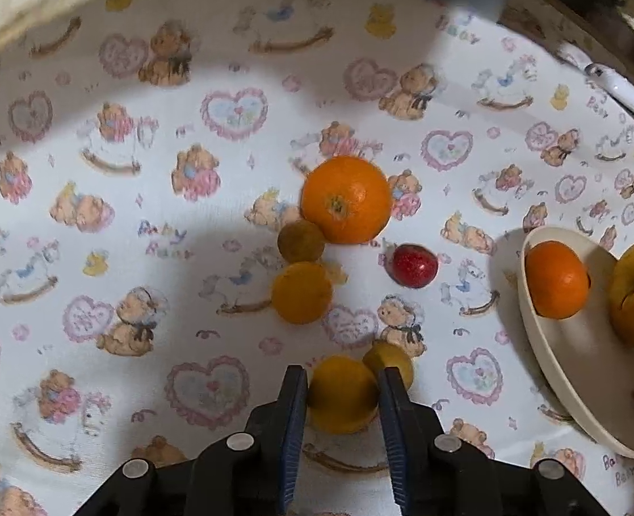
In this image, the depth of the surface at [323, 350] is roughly 15.7 cm.
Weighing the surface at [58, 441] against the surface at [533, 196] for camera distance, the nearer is the surface at [58, 441].
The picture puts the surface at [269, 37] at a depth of 14.6 cm.
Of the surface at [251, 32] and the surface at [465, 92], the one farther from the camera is the surface at [465, 92].
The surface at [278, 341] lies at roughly 15.5 cm from the camera.
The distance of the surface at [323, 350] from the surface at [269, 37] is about 15.4 cm.
